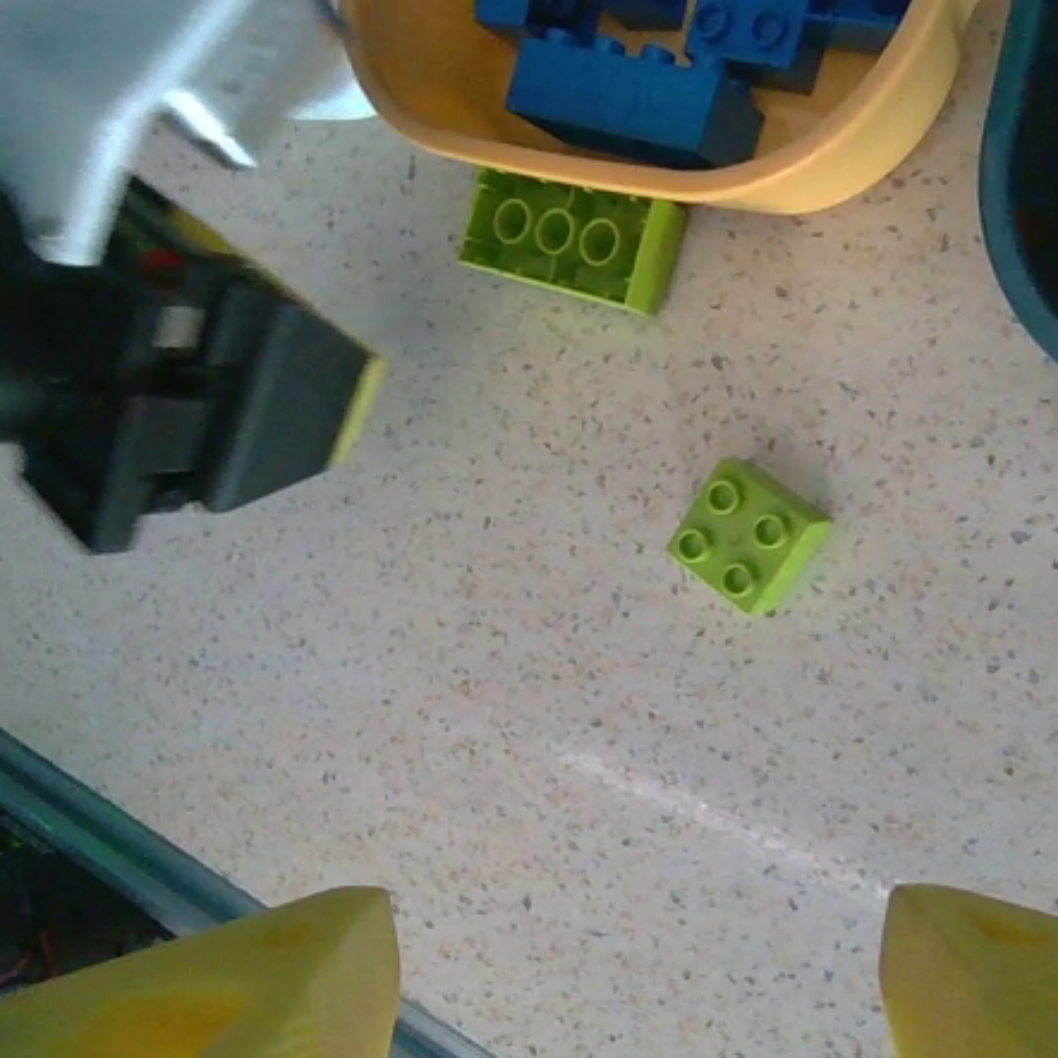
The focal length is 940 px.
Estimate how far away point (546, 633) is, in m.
0.312
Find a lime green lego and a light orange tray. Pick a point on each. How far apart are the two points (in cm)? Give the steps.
Lime green lego: at (750, 532), depth ≈ 25.1 cm
Light orange tray: at (432, 70), depth ≈ 25.8 cm
Difference in the image plane ≈ 15.5 cm
Depth difference = 25.8 - 25.1 = 0.7 cm
Distance = sqrt(difference in the image plane^2 + depth difference^2) = sqrt(15.5^2 + 0.7^2) = 15.5 cm
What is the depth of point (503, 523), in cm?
31.7
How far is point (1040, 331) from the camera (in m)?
0.173
